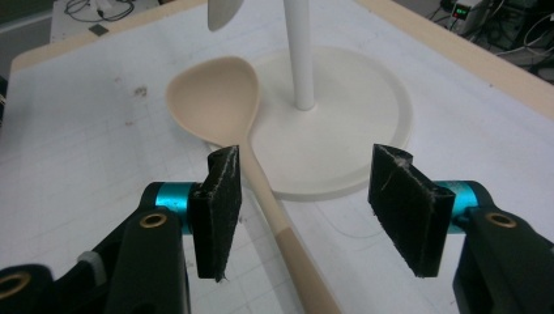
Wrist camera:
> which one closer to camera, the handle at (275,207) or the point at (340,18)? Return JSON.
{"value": "handle at (275,207)"}
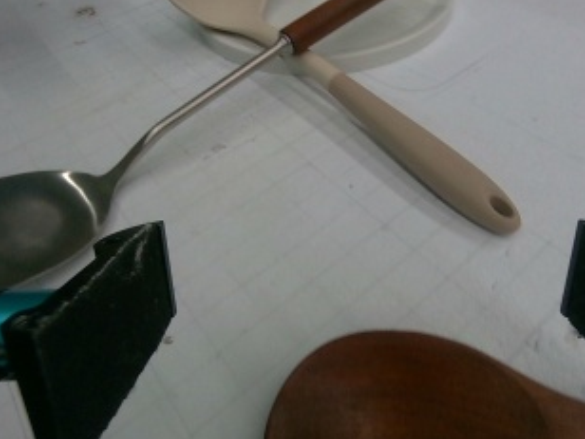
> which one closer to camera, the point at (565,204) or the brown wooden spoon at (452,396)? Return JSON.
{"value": "brown wooden spoon at (452,396)"}
